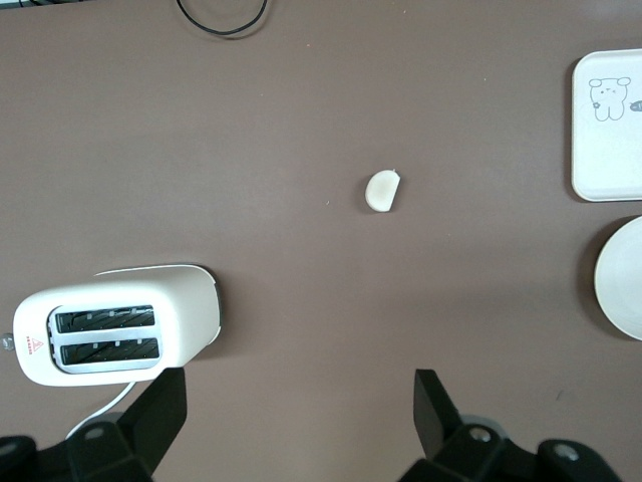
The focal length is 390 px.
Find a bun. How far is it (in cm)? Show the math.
Pixel: (383, 191)
Endpoints: (374, 209), (387, 169)
Size in the image = √((387 - 374)² + (209 - 169)²) = 42 px
Physical size ≈ 6.4 cm
Depth = focal length × physical size / size in the image = 390 × 6.4 / 42 = 59.4 cm
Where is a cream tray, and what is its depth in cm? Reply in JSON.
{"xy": [608, 131], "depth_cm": 58.1}
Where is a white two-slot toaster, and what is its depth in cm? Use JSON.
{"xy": [115, 321], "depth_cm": 52.1}
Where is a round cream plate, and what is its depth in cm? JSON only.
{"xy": [622, 276], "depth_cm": 58.9}
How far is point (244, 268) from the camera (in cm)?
62.8
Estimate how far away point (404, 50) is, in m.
0.59
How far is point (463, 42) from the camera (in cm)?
58.8
